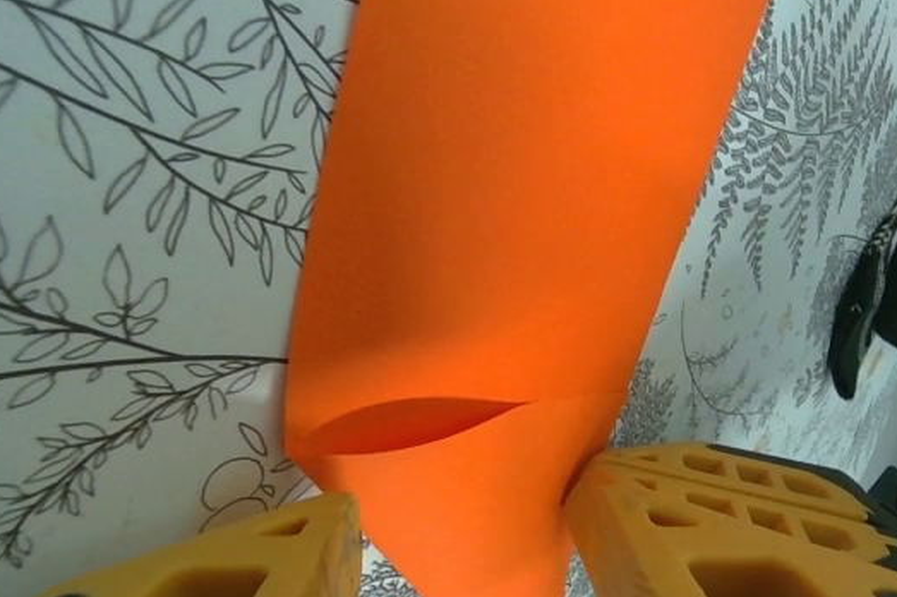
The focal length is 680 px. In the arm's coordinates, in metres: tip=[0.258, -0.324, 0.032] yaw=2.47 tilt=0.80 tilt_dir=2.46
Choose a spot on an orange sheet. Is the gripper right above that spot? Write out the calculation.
Orange sheet: pixel (559, 16)
Going straight down, the gripper lands at: (381, 452)
Gap right in the image ~ 0.039 m
Gap up in the image ~ 0.062 m
Image right, in the arm's axes = (cos(yaw), sin(yaw)) = (cos(2.47), sin(2.47)) = (-0.783, 0.622)
Image up, in the arm's axes = (-sin(yaw), cos(yaw)) = (-0.622, -0.783)
Move = gap right * image right + gap up * image up = 0.039 * (-0.783, 0.622) + 0.062 * (-0.622, -0.783) = (-0.069, -0.024) m
Target = tip + move = (0.258, -0.324) + (-0.069, -0.024) = (0.189, -0.348) m
Length of the move = sqrt((-0.069)**2 + (-0.024)**2) = 0.073 m
Lined up (within 0.02 m)? 0.073 >= 0.02, so no
